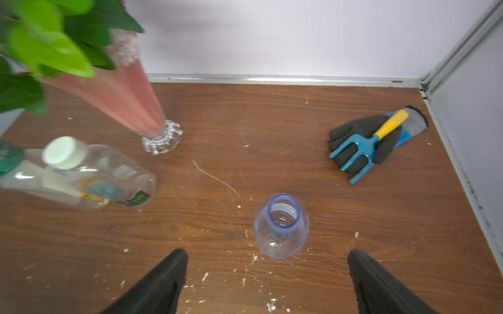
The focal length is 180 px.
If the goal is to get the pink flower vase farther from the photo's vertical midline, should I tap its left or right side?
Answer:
right
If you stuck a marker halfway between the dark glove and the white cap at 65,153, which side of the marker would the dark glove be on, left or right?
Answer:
right
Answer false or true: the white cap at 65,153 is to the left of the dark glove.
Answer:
true
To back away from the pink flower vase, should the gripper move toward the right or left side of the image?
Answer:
right
